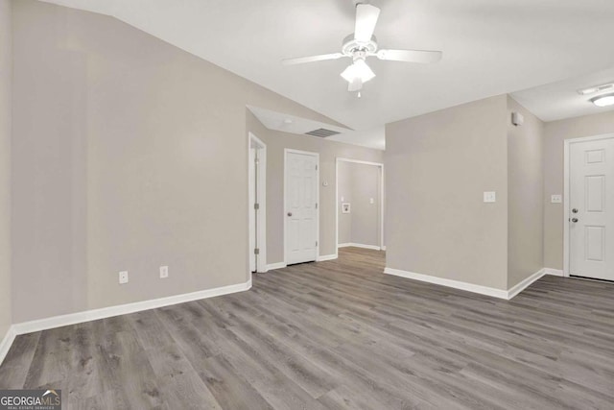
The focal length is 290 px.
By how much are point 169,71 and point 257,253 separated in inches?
114

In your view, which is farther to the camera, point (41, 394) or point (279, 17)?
point (279, 17)

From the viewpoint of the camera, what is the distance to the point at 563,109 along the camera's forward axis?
163 inches

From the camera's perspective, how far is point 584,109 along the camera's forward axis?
13.6 ft

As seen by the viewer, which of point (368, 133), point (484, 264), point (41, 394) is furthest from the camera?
point (368, 133)

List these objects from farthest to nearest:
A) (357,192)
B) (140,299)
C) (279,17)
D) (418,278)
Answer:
(357,192) > (418,278) > (140,299) > (279,17)

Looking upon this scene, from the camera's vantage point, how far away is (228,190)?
3.74 metres

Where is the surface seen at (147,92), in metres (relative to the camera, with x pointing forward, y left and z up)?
(3.17, 1.72, 1.21)

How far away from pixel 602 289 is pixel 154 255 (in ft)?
18.5

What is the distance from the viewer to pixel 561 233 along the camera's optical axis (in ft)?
15.2

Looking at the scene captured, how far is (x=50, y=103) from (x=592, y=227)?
22.6ft

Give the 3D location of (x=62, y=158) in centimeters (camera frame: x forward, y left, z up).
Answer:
(274, 227, 43)

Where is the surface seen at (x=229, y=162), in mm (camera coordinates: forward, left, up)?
(3754, 986, 539)

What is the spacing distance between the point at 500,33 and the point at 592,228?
3.63 metres

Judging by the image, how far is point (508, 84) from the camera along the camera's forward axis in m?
3.30

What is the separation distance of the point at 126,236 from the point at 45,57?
70.6 inches

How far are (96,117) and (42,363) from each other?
2.15 m

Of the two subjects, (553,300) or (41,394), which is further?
(553,300)

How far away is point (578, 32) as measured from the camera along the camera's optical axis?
2432 mm

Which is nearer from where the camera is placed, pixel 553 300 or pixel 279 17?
pixel 279 17

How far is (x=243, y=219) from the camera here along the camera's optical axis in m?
3.87

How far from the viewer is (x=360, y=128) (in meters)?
5.09

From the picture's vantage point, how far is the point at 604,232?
4242 millimetres
